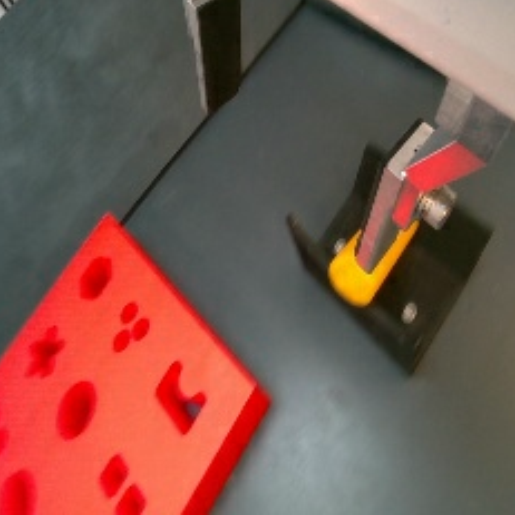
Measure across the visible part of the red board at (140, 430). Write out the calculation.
Real size ≈ 24.1 cm
Edges: (16, 341), (220, 488)
Size in pixels = sqrt((220 - 16)^2 + (488 - 341)^2) = 251 px
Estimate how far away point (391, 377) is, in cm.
28.8
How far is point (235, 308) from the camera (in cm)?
35.3
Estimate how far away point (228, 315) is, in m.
0.352
